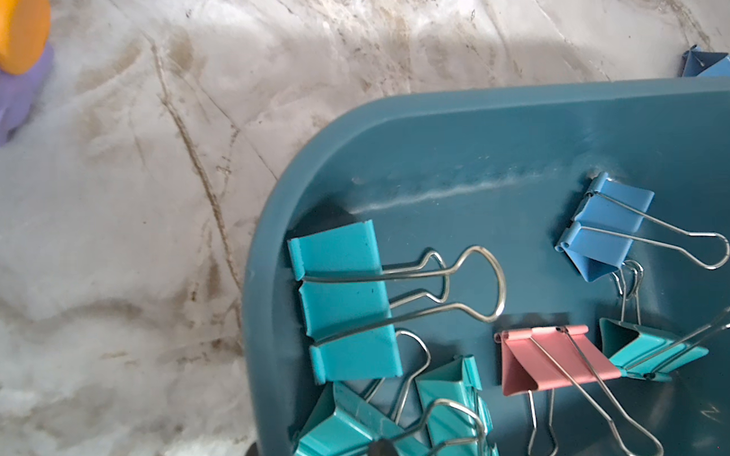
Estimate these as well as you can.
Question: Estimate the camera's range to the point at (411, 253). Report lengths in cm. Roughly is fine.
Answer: The range from the camera to the point at (411, 253) is 16 centimeters.

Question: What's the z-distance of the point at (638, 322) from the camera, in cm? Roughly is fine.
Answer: The camera sees the point at (638, 322) at a depth of 21 centimeters.

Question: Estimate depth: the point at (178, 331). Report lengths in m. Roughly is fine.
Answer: In camera coordinates, the point at (178, 331) has a depth of 0.12 meters.

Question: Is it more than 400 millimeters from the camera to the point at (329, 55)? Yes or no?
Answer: no

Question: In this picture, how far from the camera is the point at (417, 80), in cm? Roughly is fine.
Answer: Seen from the camera, the point at (417, 80) lies at a depth of 18 centimeters.

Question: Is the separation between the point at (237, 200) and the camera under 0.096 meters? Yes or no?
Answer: no

